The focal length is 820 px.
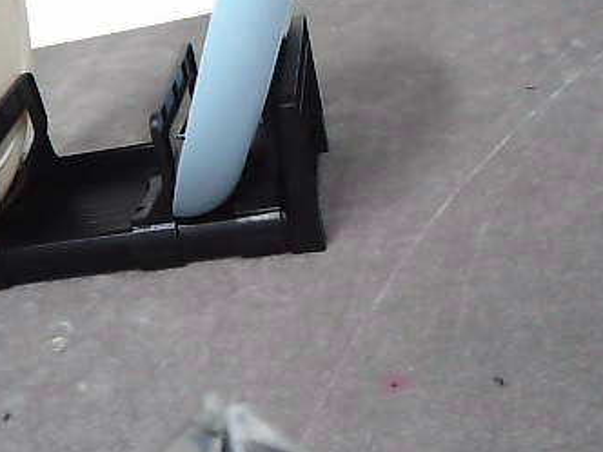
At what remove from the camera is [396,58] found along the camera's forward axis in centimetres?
57.9

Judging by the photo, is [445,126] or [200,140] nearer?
[200,140]

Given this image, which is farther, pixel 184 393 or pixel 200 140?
pixel 200 140

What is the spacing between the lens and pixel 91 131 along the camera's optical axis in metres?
0.581

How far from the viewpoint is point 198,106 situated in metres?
0.344

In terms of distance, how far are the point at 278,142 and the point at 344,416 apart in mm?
140

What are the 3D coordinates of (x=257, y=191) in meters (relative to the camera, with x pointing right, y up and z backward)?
(-0.022, 0.017, -0.406)

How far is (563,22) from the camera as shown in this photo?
574 mm

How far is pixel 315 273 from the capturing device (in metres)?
0.376

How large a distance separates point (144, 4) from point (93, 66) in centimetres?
10.1

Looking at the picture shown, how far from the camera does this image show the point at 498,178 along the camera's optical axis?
0.418m

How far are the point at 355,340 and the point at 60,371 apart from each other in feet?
0.420

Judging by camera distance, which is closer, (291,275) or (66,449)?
(66,449)

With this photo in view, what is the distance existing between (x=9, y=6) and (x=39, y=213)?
0.116m

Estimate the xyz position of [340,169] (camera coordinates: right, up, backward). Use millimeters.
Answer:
(21, 31, -458)

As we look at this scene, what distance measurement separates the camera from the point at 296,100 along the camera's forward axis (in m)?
0.368

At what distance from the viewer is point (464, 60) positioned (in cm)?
55.3

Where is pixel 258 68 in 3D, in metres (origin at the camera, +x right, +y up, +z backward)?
(-0.017, 0.064, -0.334)

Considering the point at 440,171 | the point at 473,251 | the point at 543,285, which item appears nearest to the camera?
the point at 543,285

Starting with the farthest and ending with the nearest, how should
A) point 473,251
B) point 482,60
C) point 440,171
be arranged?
point 482,60, point 440,171, point 473,251

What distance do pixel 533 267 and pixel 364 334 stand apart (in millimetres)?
77

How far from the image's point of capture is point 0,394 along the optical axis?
0.339 metres
